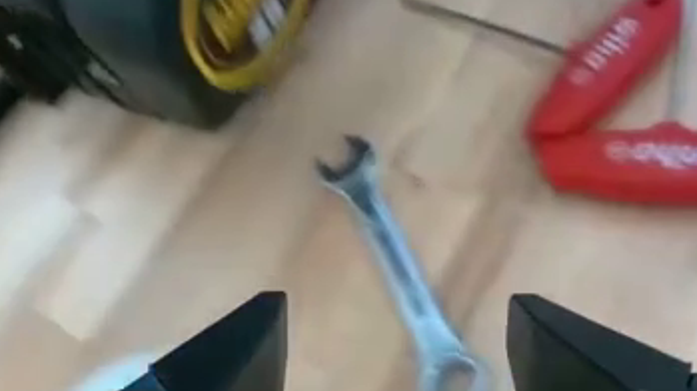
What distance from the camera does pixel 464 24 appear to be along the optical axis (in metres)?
0.294

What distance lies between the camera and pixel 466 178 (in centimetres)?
24.9

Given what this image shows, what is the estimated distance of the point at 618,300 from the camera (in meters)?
0.202

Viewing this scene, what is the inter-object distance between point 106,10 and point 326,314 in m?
0.128

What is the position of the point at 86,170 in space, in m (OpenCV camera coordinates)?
(-0.142, -0.013, 0.348)

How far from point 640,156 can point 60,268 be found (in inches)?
10.29

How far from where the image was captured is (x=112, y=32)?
7.73 inches

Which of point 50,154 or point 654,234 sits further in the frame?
point 50,154

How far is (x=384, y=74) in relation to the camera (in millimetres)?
297

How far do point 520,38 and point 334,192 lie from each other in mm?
102

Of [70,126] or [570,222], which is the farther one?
[70,126]

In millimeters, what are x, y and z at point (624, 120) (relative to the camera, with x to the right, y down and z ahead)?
(99, -27, 234)

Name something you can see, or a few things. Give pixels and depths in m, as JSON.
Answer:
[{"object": "small silver wrench", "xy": [404, 278], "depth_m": 0.234}]

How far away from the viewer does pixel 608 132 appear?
0.223 meters

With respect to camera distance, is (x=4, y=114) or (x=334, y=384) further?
(x=4, y=114)

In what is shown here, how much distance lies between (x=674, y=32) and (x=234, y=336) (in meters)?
0.216

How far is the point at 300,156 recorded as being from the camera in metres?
0.290

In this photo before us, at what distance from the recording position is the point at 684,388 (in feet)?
0.230
